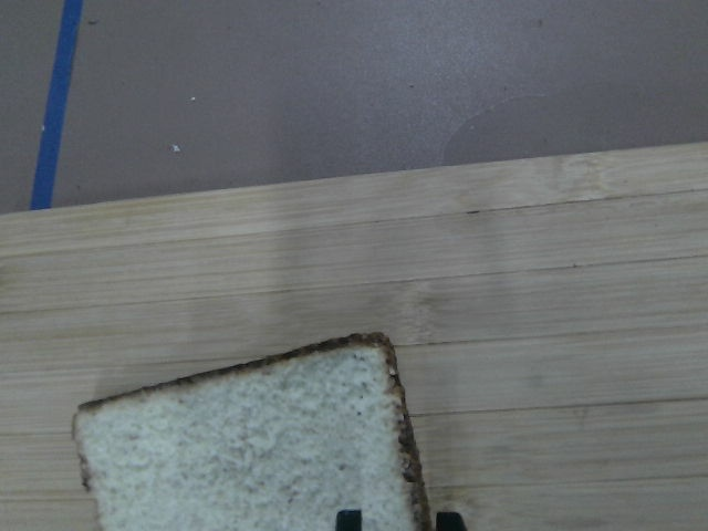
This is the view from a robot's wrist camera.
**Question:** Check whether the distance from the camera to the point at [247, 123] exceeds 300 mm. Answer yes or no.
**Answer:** no

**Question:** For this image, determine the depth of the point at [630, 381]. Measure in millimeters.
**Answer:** Maybe 166 mm.

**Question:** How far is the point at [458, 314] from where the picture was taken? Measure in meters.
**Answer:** I'd say 0.177 m.

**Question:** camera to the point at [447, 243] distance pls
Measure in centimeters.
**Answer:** It's about 18.3 cm away.

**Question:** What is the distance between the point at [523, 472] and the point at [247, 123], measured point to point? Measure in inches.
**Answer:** Best guess: 6.9 in.

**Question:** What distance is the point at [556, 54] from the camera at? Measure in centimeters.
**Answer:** Depth: 21.3 cm.

